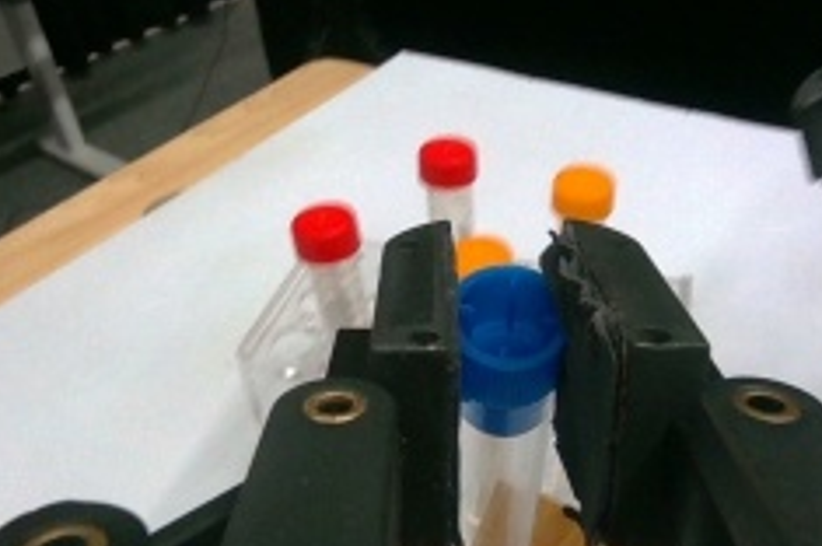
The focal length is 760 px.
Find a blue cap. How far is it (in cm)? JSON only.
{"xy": [508, 309], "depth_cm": 9.2}
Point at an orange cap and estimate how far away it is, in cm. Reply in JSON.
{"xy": [585, 183], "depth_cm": 25.6}
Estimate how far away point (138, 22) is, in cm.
236.5
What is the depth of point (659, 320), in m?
0.077
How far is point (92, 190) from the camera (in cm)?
55.0
